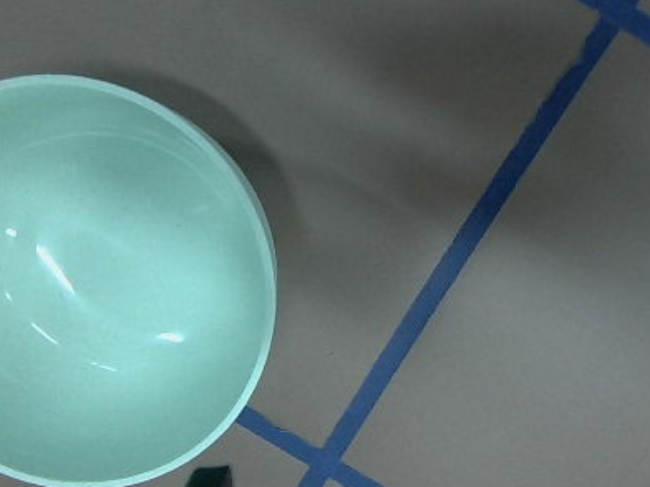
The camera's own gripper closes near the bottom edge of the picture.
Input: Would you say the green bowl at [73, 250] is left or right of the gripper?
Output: left
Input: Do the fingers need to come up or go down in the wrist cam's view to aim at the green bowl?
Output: up
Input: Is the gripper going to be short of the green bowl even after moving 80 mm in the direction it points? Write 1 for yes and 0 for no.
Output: 1
